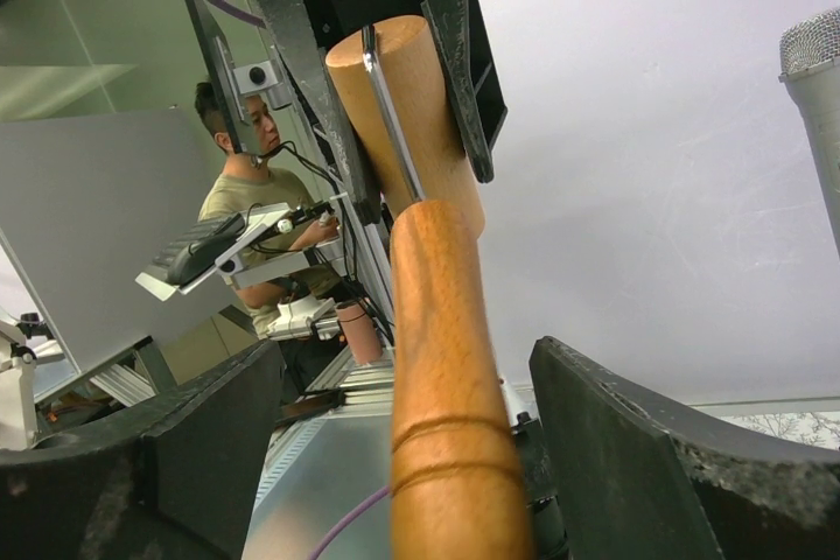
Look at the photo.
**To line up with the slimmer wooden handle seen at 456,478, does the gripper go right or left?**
Right.

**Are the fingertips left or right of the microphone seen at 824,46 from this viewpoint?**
Left.

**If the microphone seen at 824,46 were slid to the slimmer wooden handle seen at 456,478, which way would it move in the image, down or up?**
Down.

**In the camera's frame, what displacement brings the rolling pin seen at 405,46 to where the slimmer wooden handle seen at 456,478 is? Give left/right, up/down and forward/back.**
1.1 cm right, 12.0 cm down and 7.3 cm back.

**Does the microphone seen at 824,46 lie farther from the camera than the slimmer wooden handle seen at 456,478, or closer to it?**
Farther.

